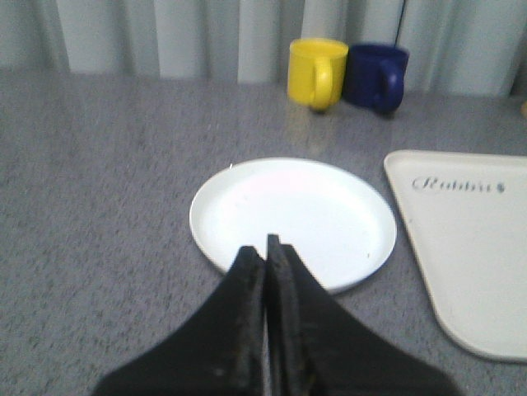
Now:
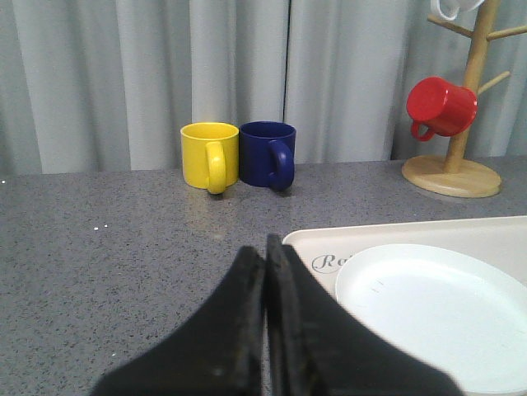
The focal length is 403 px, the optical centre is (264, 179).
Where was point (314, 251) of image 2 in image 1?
[415, 172]
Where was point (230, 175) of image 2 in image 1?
[335, 93]
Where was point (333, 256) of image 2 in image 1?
[435, 179]
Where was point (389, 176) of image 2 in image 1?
[506, 113]
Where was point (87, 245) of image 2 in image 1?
[203, 141]
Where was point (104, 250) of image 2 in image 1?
[217, 147]
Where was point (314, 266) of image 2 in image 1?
[414, 185]
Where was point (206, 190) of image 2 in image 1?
[309, 105]
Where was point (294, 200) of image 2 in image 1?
[398, 124]
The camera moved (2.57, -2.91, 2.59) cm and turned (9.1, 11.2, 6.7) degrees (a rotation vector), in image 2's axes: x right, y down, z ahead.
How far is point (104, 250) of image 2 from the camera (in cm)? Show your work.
Same point in image 1: (217, 147)
Lens distortion: small
Without the rotation = (217, 147) rotated by (-9.1, -11.2, -6.7) degrees = (134, 222)
Parallax in x = 134 - 104 = 30 px
Pixels from centre = 134 - 264 = -130 px
Depth = (focal length · move right - pixels from centre · move ahead) / parallax = (403 · 2.57 - (-130) · 2.59) / 30 = (1035.71 - (-336.7)) / 30 = 1372.41 / 30 = 45.7 cm
